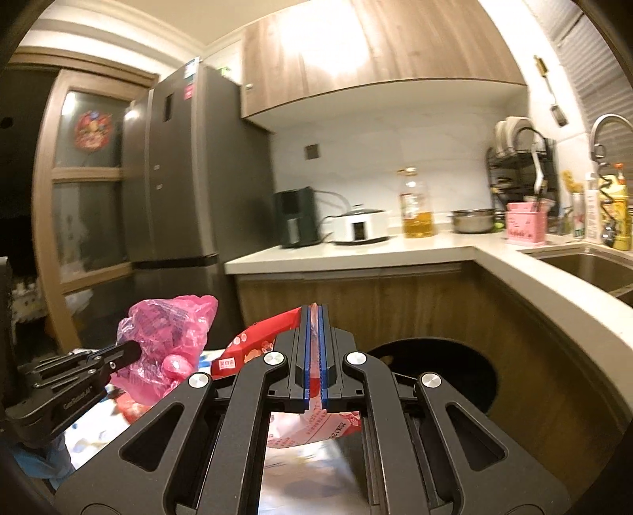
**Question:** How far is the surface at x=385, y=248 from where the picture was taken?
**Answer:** 86.5 centimeters from the camera.

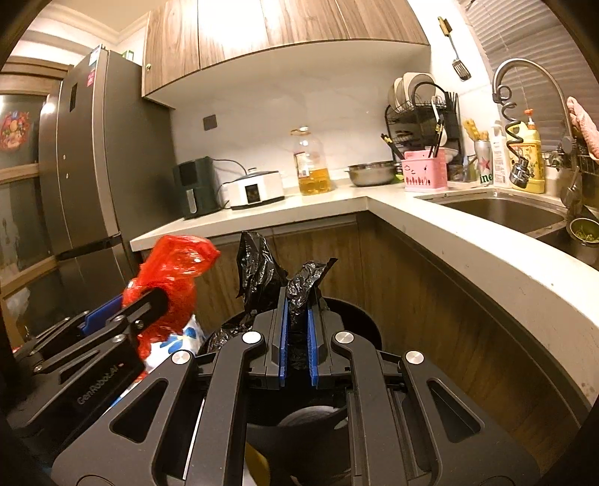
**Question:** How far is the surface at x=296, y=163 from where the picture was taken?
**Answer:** 106.2 centimeters from the camera.

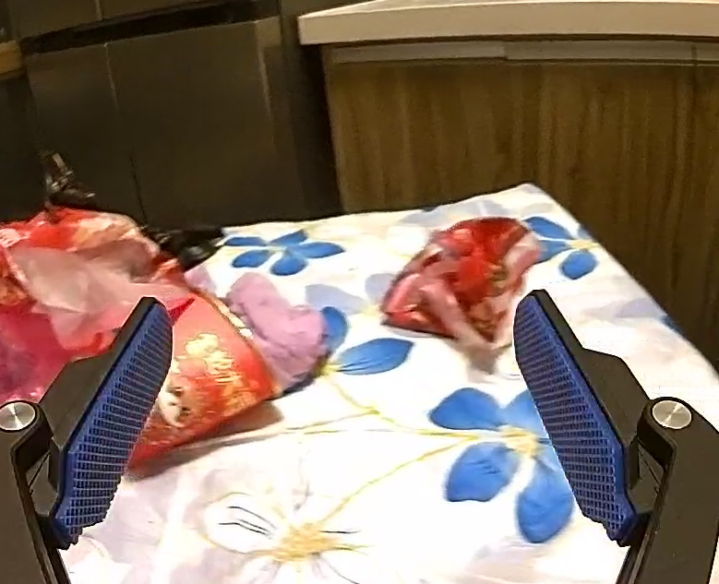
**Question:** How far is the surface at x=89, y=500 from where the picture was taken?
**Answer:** 8.1 centimeters from the camera.

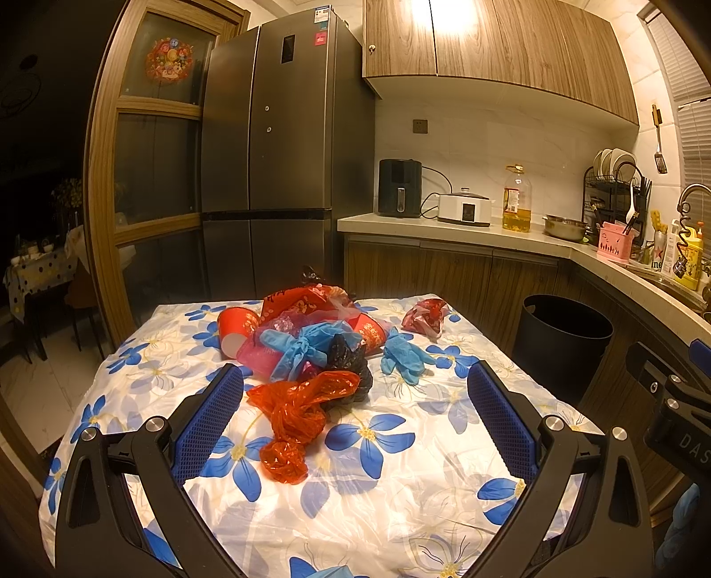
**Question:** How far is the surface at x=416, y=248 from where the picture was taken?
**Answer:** 106.2 centimeters from the camera.

